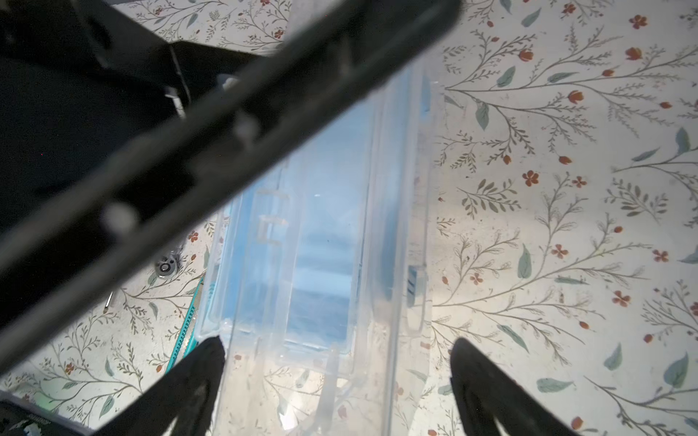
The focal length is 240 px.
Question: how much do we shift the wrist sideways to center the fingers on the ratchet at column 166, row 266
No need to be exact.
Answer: 241 millimeters to the left to line up with the ratchet at column 166, row 266.

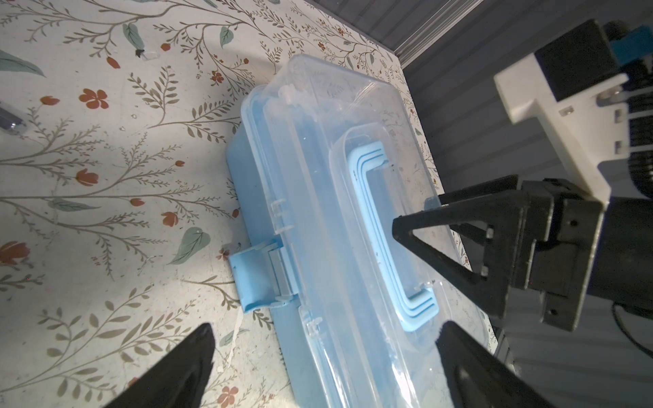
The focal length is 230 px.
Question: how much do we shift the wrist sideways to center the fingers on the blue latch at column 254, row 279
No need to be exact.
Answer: 56 millimeters to the left to line up with the blue latch at column 254, row 279.

